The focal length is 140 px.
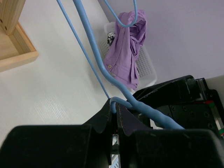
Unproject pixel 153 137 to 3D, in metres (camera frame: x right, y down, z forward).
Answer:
(0.009, 0.012, 0.031)

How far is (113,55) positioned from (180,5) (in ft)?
1.246

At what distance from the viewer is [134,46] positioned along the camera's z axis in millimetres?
575

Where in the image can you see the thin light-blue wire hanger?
(95, 52)

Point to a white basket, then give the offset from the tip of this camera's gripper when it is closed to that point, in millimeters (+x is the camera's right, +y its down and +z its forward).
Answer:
(148,68), offset (199, -109, 631)

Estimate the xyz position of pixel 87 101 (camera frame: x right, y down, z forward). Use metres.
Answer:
(-0.105, 0.067, 0.548)

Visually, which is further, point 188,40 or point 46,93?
point 188,40

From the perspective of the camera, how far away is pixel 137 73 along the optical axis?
59.4cm

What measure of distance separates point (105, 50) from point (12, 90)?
1.342 ft

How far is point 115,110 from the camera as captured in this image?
10.5 cm

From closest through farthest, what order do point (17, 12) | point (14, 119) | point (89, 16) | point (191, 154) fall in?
point (191, 154)
point (17, 12)
point (14, 119)
point (89, 16)

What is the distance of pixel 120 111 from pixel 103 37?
1.947 ft

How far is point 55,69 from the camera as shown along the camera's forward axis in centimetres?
49.1

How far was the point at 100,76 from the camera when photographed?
62.6cm

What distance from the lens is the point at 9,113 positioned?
0.369 metres

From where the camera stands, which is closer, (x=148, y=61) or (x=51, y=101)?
(x=51, y=101)

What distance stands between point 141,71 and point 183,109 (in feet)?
2.144

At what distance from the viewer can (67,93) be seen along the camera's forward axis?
49.9 centimetres

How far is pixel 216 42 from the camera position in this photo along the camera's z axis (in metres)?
0.576
